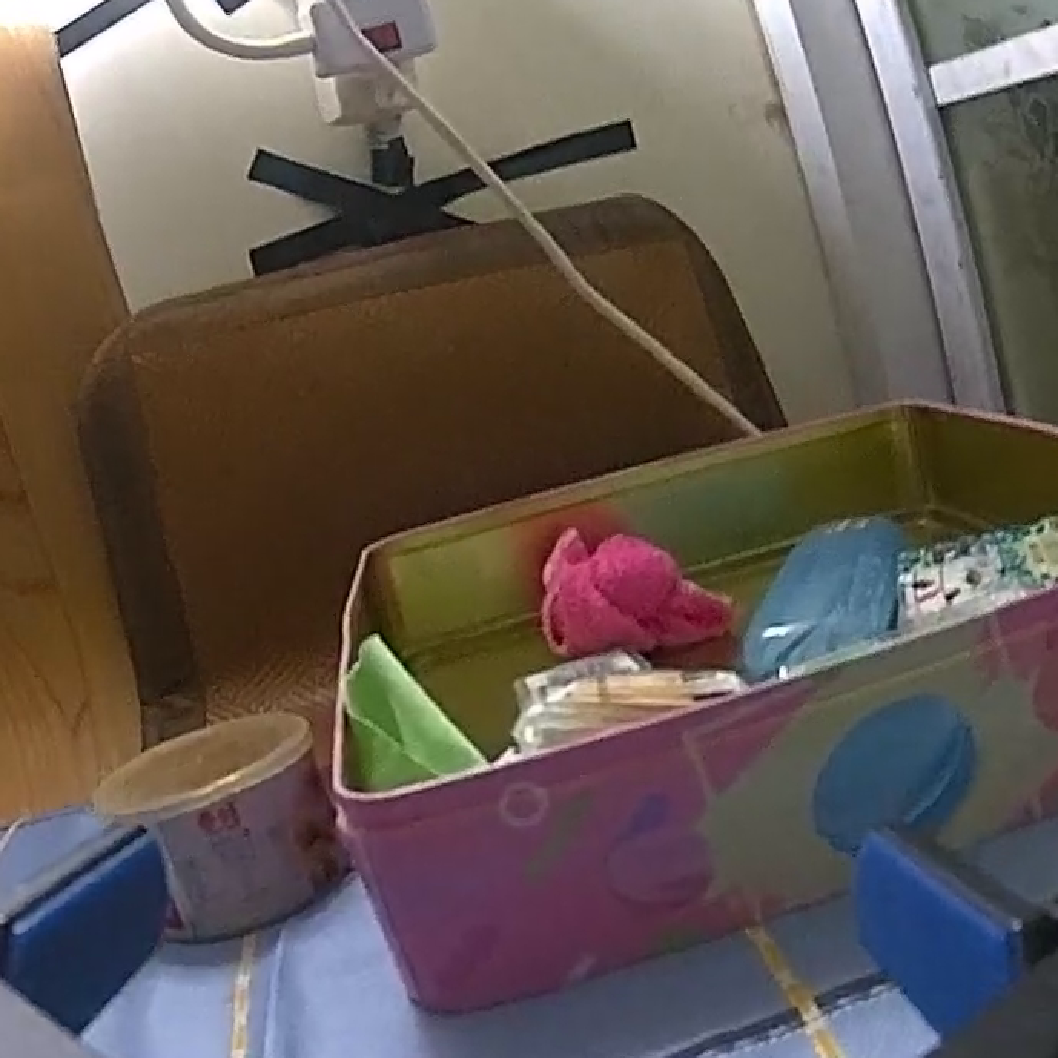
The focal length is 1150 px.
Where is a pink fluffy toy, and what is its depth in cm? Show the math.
Position in the image: (621, 596)
Opposite edges: (542, 592), (710, 592)
Span in the image = 710 - 542 = 168 px
Physical span: about 7.4 cm
Depth = focal length * physical span / span in the image = 1150 * 7.4 / 168 = 50.7 cm
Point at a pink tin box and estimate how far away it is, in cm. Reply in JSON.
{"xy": [535, 872], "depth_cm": 28.3}
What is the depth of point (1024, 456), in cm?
46.1
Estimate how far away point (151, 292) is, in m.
0.59
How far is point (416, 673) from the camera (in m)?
0.56
